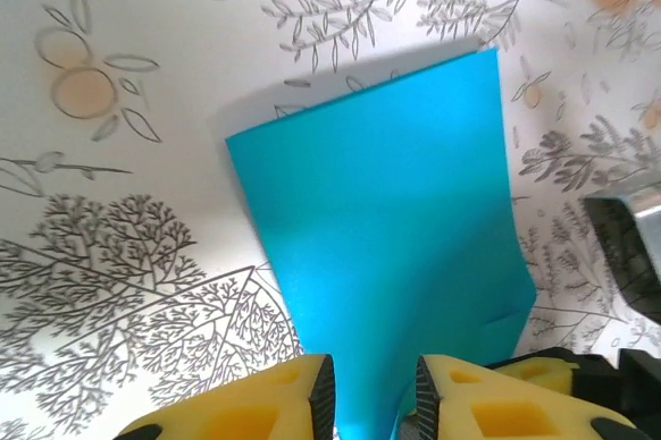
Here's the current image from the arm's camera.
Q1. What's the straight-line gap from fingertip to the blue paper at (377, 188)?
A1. 64 mm

